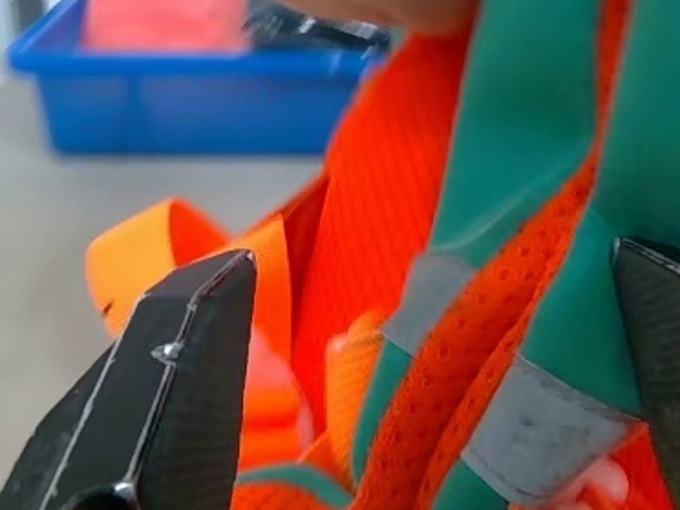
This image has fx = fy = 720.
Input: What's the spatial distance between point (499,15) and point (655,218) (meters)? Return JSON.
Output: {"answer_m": 0.036}
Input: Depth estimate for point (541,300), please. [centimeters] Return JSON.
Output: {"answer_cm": 9.7}
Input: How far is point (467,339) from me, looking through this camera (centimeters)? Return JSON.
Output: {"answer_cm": 10.6}
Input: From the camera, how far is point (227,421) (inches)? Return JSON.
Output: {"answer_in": 3.4}
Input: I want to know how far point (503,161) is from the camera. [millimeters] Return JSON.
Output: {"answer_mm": 108}
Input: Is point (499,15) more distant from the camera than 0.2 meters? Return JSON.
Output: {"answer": false}
